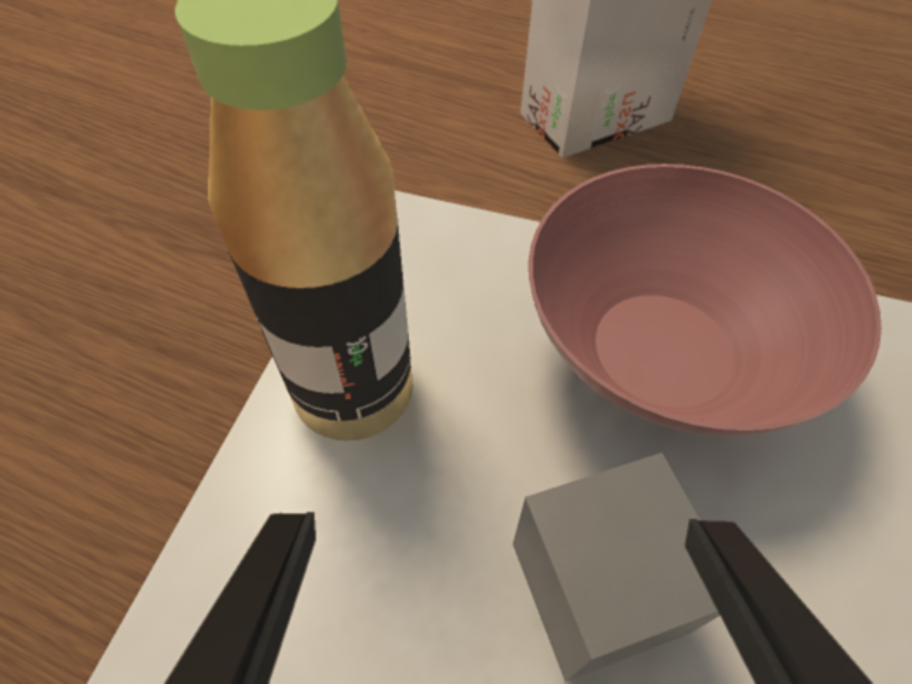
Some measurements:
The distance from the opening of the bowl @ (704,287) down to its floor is 0.041 metres.
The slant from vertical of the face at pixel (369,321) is 0 degrees.
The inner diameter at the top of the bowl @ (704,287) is 0.108 metres.
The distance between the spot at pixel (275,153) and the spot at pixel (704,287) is 0.180 metres.
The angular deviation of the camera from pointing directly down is 35 degrees.
